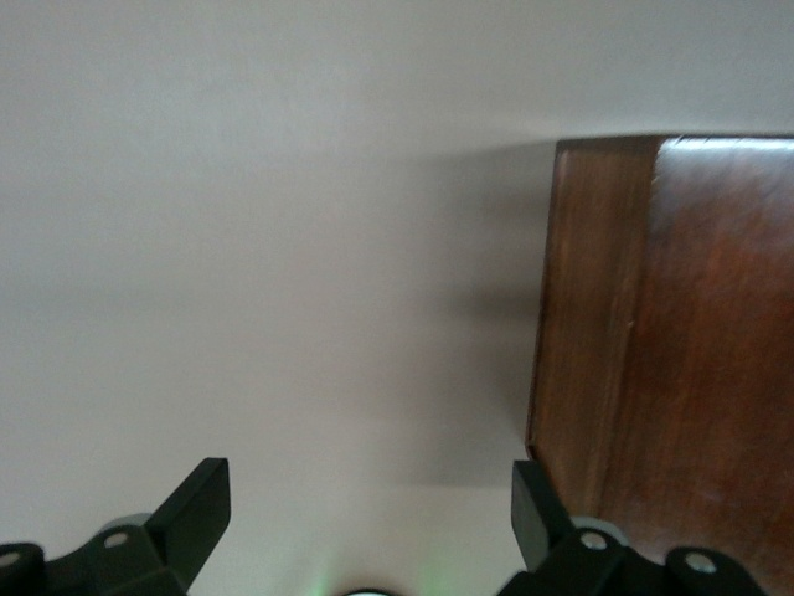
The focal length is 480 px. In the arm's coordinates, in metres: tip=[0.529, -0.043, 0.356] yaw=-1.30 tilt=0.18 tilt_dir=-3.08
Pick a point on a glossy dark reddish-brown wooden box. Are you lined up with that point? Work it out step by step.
Glossy dark reddish-brown wooden box: pixel (660, 433)
Going straight down, the gripper lands at: (403, 272)
Gap right in the image ≈ 0.179 m
Gap up in the image ≈ -0.072 m
Image right, in the arm's axes = (cos(yaw), sin(yaw)) = (cos(-1.30), sin(-1.30)) = (0.267, -0.964)
Image up, in the arm's axes = (-sin(yaw), cos(yaw)) = (0.964, 0.267)
Move = gap right × image right + gap up × image up = 0.179 × (0.267, -0.964) + (-0.072) × (0.964, 0.267) = (-0.022, -0.192) m
Goal = tip + move = (0.529, -0.043) + (-0.022, -0.192) = (0.507, -0.235) m
Length of the move = √((-0.022)² + (-0.192)²) = 0.193 m
Lined up (within 0.02 m)? 0.193 ≥ 0.02, so no
